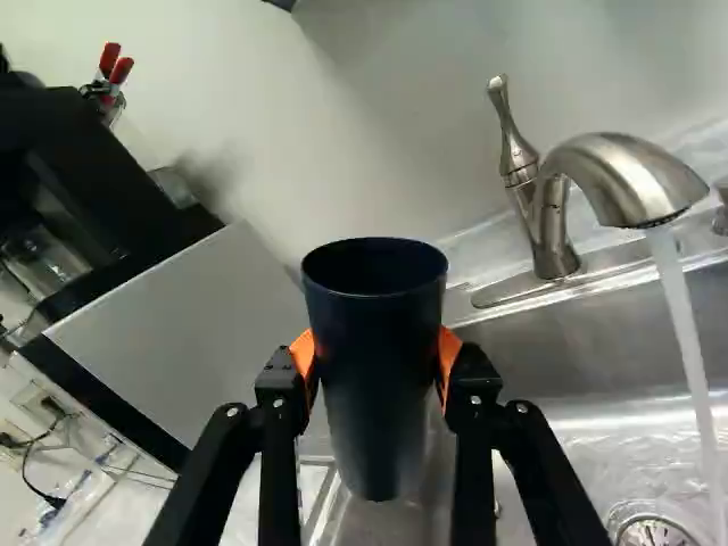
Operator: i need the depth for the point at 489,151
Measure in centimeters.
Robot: 43.0 centimeters.
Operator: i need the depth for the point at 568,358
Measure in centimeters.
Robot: 39.6 centimeters.
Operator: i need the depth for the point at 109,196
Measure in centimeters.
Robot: 40.9 centimeters.
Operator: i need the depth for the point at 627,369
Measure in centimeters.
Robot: 37.0 centimeters.
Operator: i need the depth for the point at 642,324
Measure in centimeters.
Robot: 34.0 centimeters.
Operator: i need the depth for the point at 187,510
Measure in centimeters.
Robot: 8.3 centimeters.
